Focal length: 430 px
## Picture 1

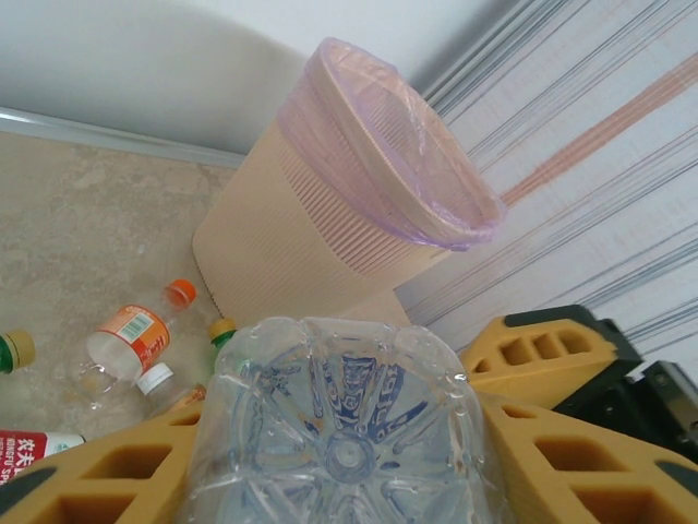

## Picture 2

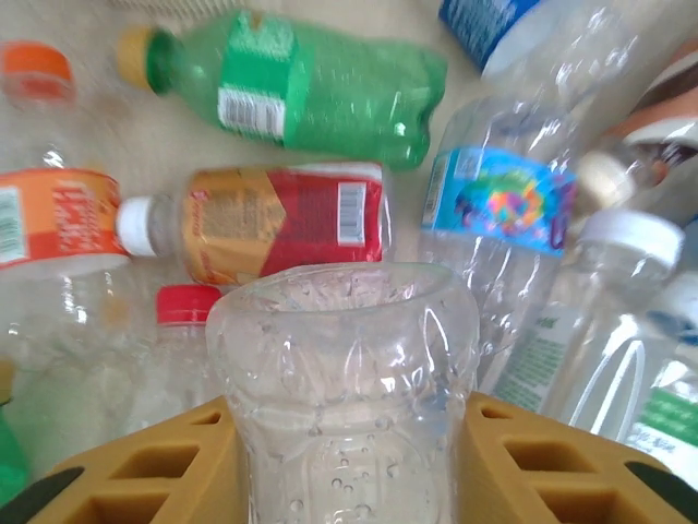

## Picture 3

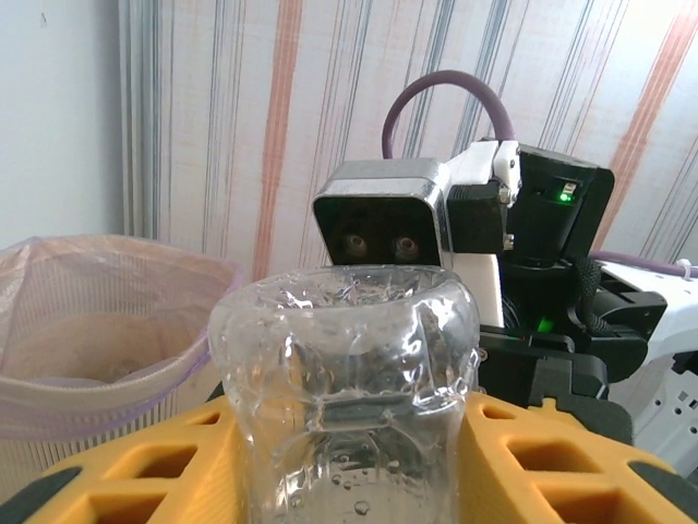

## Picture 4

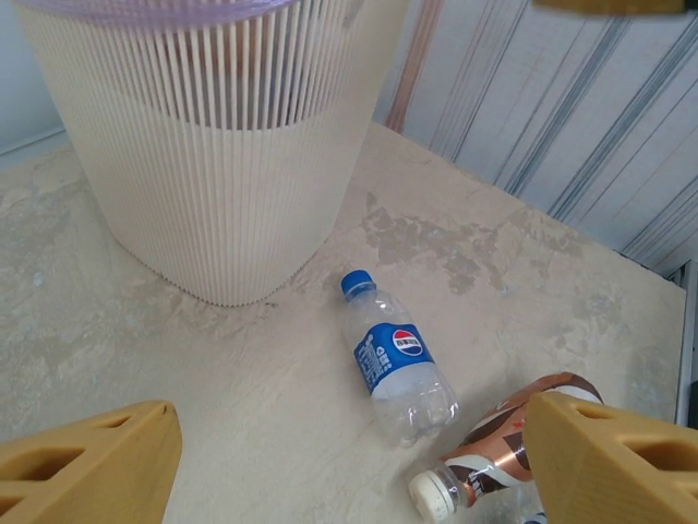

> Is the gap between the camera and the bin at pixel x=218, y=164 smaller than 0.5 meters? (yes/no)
yes
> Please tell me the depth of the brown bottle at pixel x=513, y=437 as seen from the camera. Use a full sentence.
As far as I can tell, the brown bottle at pixel x=513, y=437 is 0.310 meters from the camera.
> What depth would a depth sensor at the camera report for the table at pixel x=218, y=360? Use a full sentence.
The estimated depth of the table at pixel x=218, y=360 from the camera is 0.360 meters.
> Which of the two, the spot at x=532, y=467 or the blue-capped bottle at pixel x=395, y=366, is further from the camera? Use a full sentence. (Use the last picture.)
Checking the spot at x=532, y=467 against the blue-capped bottle at pixel x=395, y=366, the farther from the camera turns out to be the blue-capped bottle at pixel x=395, y=366.
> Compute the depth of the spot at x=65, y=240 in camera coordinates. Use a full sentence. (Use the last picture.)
The image puts the spot at x=65, y=240 at a depth of 0.407 meters.
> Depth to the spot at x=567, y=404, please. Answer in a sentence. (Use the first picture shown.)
The distance between the camera and the spot at x=567, y=404 comes out to 0.174 meters.
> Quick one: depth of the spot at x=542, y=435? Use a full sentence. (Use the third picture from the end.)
Seen from the camera, the spot at x=542, y=435 lies at a depth of 0.069 meters.
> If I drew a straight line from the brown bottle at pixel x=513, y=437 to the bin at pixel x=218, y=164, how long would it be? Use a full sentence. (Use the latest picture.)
The direct distance between the brown bottle at pixel x=513, y=437 and the bin at pixel x=218, y=164 works out to 0.280 meters.
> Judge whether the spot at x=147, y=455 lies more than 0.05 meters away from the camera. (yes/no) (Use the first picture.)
yes
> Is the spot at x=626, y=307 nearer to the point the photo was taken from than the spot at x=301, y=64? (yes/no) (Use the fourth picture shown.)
no
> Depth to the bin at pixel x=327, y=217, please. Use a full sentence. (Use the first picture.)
The distance between the lens and the bin at pixel x=327, y=217 is 0.401 meters.
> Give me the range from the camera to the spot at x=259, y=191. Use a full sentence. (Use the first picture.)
In camera coordinates, the spot at x=259, y=191 has a depth of 0.459 meters.
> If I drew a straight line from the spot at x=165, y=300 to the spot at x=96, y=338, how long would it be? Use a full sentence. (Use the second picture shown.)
The estimated distance from the spot at x=96, y=338 to the spot at x=165, y=300 is 0.066 meters.
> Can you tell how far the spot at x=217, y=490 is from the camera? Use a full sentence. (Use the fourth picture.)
The distance from the camera to the spot at x=217, y=490 is 0.297 meters.
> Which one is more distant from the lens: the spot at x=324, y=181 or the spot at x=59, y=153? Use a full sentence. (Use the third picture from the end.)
From the camera's viewpoint, the farther of the spot at x=324, y=181 and the spot at x=59, y=153 is the spot at x=59, y=153.
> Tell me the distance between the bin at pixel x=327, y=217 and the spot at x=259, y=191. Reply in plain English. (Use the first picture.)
Straight-line distance, the bin at pixel x=327, y=217 to the spot at x=259, y=191: 0.102 meters.
